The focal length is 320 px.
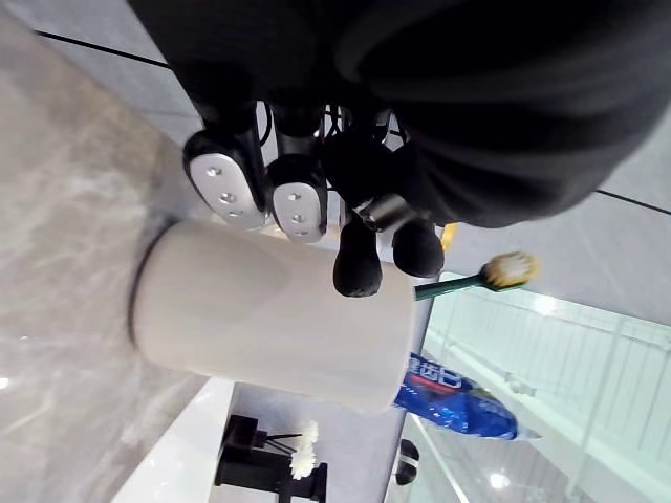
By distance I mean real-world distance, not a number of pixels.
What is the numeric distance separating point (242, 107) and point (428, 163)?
1.88 inches

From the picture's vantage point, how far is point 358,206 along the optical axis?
94 millimetres

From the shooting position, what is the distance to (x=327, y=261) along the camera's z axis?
0.521 feet

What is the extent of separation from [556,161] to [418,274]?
0.059 meters

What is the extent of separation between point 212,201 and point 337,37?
0.228 feet

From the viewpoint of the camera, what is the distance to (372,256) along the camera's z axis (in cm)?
11.5

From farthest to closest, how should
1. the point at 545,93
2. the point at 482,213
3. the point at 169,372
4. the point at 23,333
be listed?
the point at 169,372 > the point at 23,333 > the point at 482,213 > the point at 545,93

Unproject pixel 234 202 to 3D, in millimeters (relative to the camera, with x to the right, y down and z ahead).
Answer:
(-37, -20, 104)

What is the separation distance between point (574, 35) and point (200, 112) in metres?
0.080

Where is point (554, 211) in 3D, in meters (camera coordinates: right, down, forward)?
(0.043, -0.011, 0.065)

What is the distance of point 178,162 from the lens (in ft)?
0.520

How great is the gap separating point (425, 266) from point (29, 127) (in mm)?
116

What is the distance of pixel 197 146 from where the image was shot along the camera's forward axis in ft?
0.277

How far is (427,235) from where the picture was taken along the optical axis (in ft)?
0.344

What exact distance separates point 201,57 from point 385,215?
0.186ft

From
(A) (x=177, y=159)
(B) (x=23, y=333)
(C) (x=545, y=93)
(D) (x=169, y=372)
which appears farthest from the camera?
(D) (x=169, y=372)

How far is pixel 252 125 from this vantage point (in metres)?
0.088

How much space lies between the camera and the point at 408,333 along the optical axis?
0.484 ft

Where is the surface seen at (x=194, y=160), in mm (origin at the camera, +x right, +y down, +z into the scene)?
(-41, -28, 86)

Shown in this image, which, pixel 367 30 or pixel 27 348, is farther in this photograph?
pixel 27 348

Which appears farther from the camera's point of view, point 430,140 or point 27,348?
point 27,348

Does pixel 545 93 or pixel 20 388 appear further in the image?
pixel 20 388

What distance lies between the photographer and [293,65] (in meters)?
0.063
